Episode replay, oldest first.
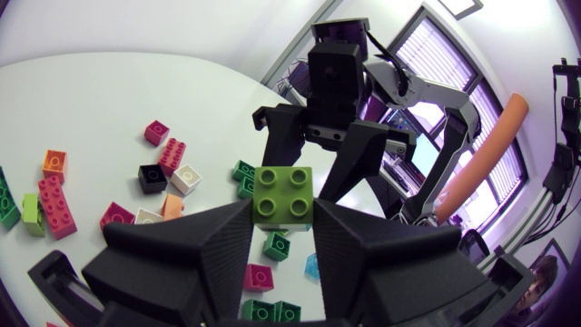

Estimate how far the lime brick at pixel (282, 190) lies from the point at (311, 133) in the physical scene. 3.9 inches.
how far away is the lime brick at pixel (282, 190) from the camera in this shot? 4.2 inches.
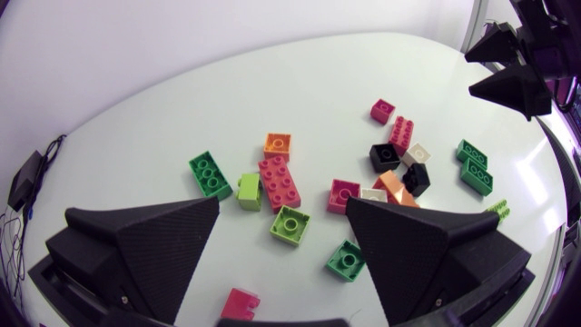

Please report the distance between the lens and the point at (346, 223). 8.2 inches.
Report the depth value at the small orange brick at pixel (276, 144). 10.5 inches.
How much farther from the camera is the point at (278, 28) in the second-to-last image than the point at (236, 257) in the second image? 35.0 inches.
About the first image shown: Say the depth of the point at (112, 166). 8.1 inches.
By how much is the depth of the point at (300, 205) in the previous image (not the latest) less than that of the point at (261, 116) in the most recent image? 8.8 inches.
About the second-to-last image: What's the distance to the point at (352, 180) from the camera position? 5.8 inches.
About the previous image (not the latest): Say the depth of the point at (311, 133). 7.7 inches.
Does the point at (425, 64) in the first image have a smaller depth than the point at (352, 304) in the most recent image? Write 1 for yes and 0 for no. 0
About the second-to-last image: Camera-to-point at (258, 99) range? 30.2 inches.
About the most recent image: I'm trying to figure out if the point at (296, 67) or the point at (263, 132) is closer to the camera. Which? The point at (263, 132).
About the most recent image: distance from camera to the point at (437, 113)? 12.4 inches.
